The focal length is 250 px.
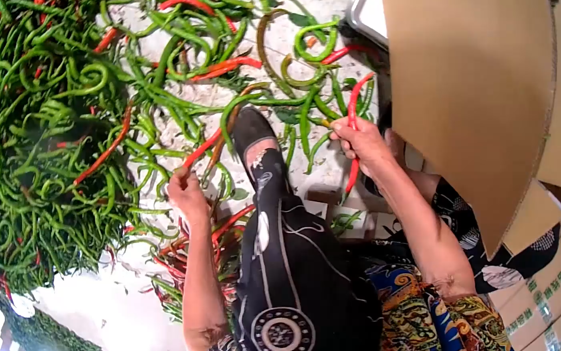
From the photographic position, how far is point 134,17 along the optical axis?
0.353 m

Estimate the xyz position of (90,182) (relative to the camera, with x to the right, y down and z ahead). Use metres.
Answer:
(-0.464, 0.013, 0.473)

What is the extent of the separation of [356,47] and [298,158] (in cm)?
27.8

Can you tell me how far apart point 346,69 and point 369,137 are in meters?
0.183

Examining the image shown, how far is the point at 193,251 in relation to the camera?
398 millimetres

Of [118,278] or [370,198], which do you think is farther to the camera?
[118,278]

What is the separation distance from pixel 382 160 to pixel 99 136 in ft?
1.926

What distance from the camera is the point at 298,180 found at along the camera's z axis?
588mm

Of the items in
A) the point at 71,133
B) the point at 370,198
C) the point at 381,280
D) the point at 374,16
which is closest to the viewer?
the point at 381,280

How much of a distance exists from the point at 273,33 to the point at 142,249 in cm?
71.3

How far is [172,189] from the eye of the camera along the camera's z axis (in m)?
0.457

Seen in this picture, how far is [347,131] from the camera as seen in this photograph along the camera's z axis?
0.399 m

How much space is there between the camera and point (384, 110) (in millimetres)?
507

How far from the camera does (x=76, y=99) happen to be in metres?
0.373

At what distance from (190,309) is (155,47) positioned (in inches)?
19.75

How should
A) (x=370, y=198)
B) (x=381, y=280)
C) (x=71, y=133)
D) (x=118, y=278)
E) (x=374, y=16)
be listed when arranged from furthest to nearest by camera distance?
(x=118, y=278), (x=370, y=198), (x=71, y=133), (x=374, y=16), (x=381, y=280)

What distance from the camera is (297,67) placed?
45.4 cm

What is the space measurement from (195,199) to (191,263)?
12.0 centimetres

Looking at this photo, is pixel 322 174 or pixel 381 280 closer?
pixel 381 280

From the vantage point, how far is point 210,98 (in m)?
0.472

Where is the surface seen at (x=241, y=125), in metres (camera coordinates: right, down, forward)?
(-0.076, -0.100, 0.477)

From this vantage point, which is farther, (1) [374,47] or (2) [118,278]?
(2) [118,278]

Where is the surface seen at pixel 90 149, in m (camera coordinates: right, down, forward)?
(-0.439, -0.065, 0.443)
